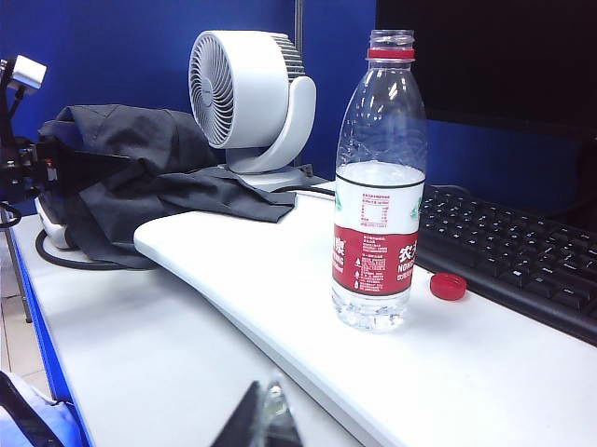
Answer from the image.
(1) Which is nearer the right edge of the frame, the white fan or the bottle at column 382, row 144?
Solution: the bottle
(2) Which would be the incorrect pick if the instruction was 'take the one on the left in this view', the red cap at column 449, row 286 or the white fan?
Solution: the red cap
(3) With only the camera's flash lighting them and equally reflective surfaces, which should I tell someone will look dimmer, the red cap at column 449, row 286 or the white fan?
Solution: the white fan
(4) To drag a selection box from the center of the bottle at column 382, row 144 to the center of the red cap at column 449, row 286 in top-origin pixel coordinates, would the y displacement be positive or negative?
Solution: positive
(5) Suppose someone insists the bottle at column 382, row 144 is not closer to the camera than the white fan. Are they wrong or right?
Solution: wrong
(6) If you wanted to hide one of these under the other, which would go on top, the red cap at column 449, row 286 or the bottle at column 382, row 144?
Solution: the bottle
